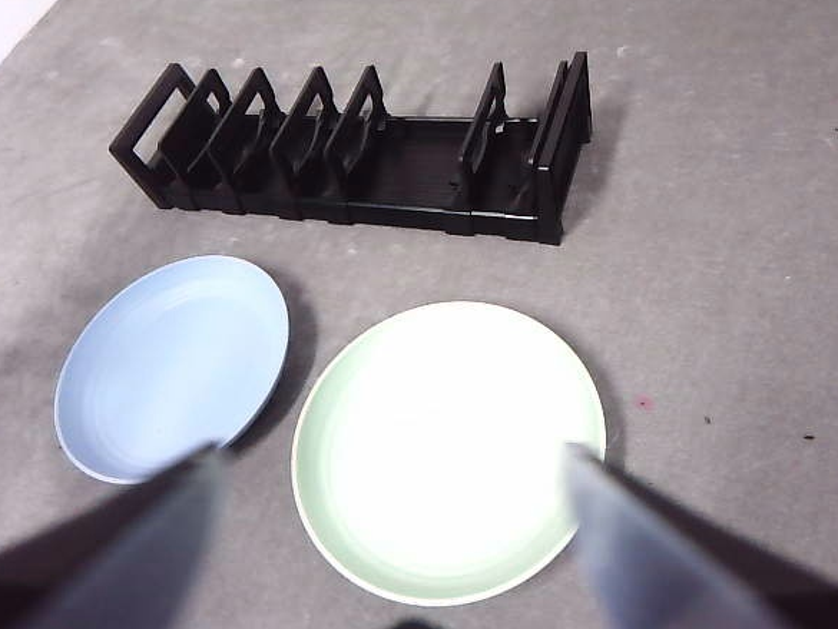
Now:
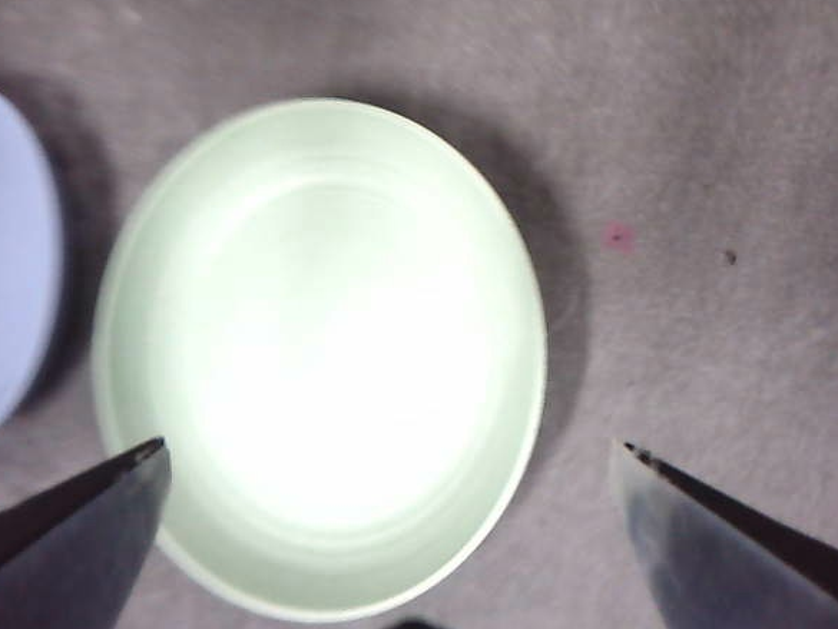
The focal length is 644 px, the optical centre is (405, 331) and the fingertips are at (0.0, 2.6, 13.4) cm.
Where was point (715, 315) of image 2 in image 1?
[699, 450]
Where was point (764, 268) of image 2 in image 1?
[725, 428]
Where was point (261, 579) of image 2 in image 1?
[364, 574]
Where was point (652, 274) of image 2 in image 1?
[663, 424]
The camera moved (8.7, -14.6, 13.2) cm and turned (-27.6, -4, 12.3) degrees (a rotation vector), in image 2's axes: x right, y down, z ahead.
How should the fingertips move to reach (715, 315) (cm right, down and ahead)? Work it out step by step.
In image 1: (699, 450)
Lens distortion: small
With the camera's turn undone = (699, 450) rotated by (27.6, 4, -12.3) degrees = (759, 54)
Shift in y = 54 - 315 = -261 px
Pixels from centre = 54 - 331 = -277 px
Depth = (focal length * move down - pixels from centre * move ahead) / shift = (644 * (-14.6) - (-277) * 13.2) / (-261) = (-9402.4 - (-3656.4)) / (-261) = -5746 / (-261) = 22.0 cm
Right of the camera = (x - centre x) * depth / focal length = (715 - 405) * 22.0 / 644 = 10.6 cm
Down from the camera = (y - centre y) * depth / focal length = (315 - 331) * 22.0 / 644 = -0.5 cm
From the fingertips = (right, down, depth) - fingertips = (10.6, -0.5, 22.0) - (0.0, 2.6, 13.4) = (10.6, -3.1, 8.6) cm
Between the fingers? no
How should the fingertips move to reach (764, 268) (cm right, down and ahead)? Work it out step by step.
In image 1: (725, 428)
Lens distortion: small
With the camera's turn undone = (725, 428) rotated by (27.6, 4, -12.3) degrees = (790, 21)
Shift in y = 21 - 268 = -247 px
Pixels from centre = 21 - 331 = -310 px
Depth = (focal length * move down - pixels from centre * move ahead) / shift = (644 * (-14.6) - (-310) * 13.2) / (-247) = (-9402.4 - (-4092)) / (-247) = -5310.4 / (-247) = 21.5 cm
Right of the camera = (x - centre x) * depth / focal length = (764 - 405) * 21.5 / 644 = 12.0 cm
Down from the camera = (y - centre y) * depth / focal length = (268 - 331) * 21.5 / 644 = -2.1 cm
From the fingertips = (right, down, depth) - fingertips = (12.0, -2.1, 21.5) - (0.0, 2.6, 13.4) = (12.0, -4.7, 8.1) cm
Between the fingers? no
